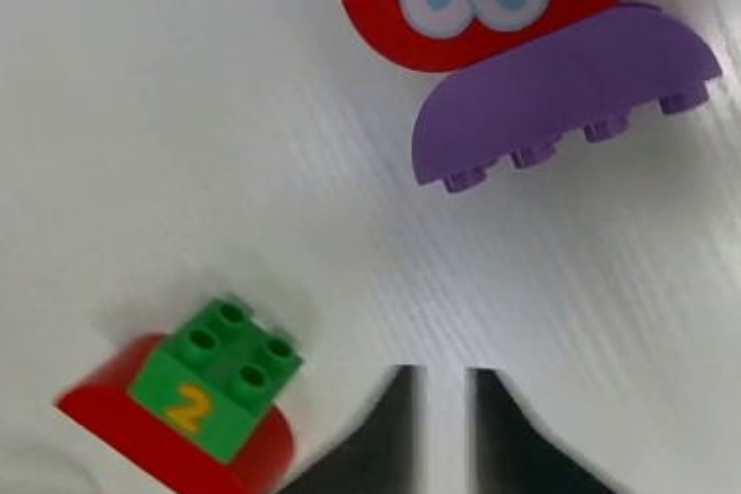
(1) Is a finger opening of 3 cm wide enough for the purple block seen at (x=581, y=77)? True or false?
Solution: True.
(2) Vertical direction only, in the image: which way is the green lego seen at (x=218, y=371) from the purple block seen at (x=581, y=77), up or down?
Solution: down
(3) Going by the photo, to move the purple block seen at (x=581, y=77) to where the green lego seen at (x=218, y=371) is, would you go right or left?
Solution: left
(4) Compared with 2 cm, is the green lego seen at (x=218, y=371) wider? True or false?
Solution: True.
